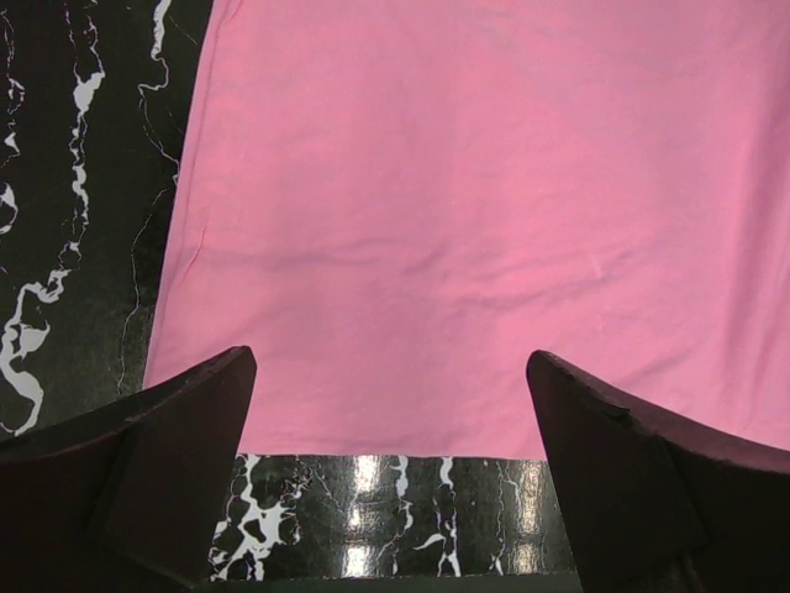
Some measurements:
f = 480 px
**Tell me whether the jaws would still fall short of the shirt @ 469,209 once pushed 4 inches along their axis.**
Yes

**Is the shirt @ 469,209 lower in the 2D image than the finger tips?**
No.

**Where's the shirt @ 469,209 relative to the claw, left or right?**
My answer: right.

